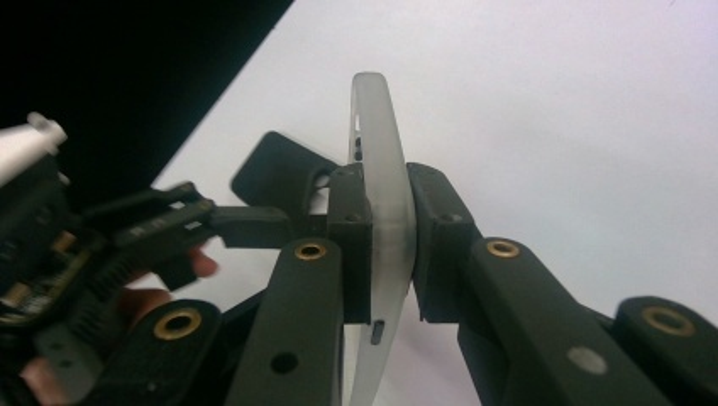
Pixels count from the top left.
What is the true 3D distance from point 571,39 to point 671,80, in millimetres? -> 74 mm
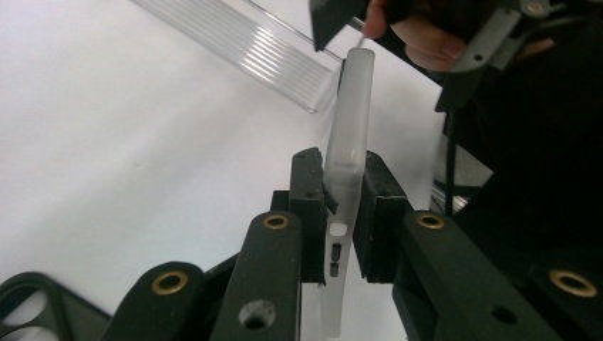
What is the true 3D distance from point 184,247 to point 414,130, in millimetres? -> 317 mm
